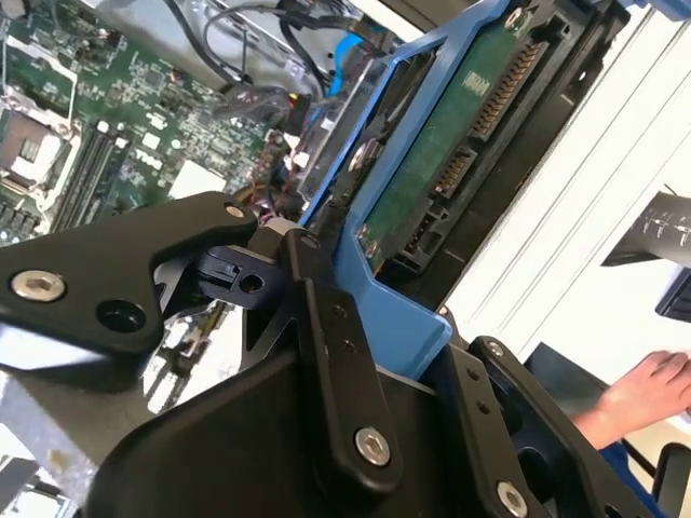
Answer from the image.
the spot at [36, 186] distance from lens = 43.3 cm
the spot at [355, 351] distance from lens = 8.5 cm
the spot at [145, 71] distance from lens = 41.5 cm
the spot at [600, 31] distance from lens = 10.6 cm
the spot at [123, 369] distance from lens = 6.5 cm
